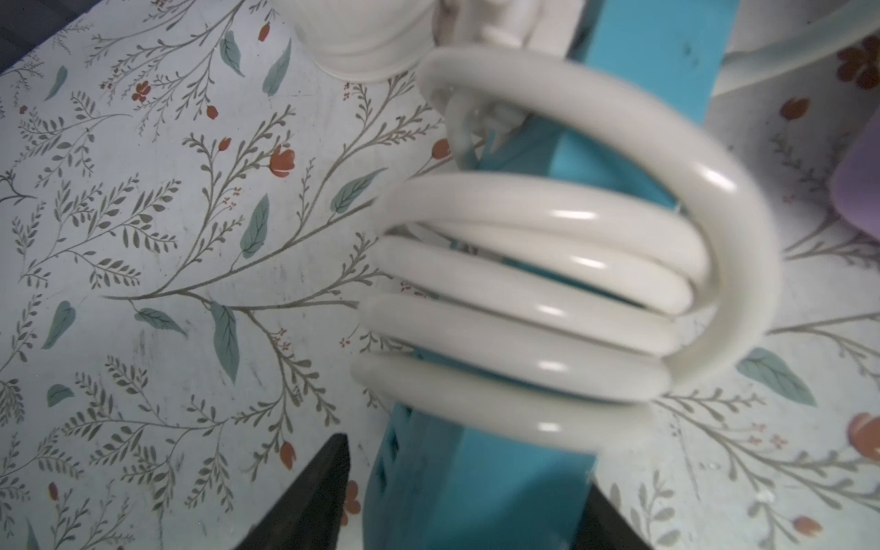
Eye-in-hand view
Operator: gripper axis vs the blue power strip located at (x=657, y=62): inside 5cm? Format: JSON
Robot: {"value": false}
Operator: Estimate the camera's range to the blue power strip located at (x=657, y=62). Measure in centimeters. Format: JSON
Robot: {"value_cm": 5.4}
